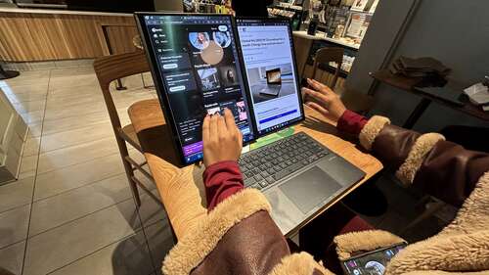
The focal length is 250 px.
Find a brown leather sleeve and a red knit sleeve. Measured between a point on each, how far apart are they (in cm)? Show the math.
Brown leather sleeve: at (393, 145), depth ≈ 64.1 cm
Red knit sleeve: at (221, 182), depth ≈ 45.0 cm
Difference in the image plane ≈ 43.7 cm
Depth difference = 64.1 - 45.0 = 19.1 cm
Total distance = sqrt(difference in the image plane^2 + depth difference^2) = sqrt(43.7^2 + 19.1^2) = 47.7 cm
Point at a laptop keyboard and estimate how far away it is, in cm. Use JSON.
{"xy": [280, 160], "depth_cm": 58.5}
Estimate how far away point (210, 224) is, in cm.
40.4
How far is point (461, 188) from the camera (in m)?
0.557
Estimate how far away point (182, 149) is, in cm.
51.5
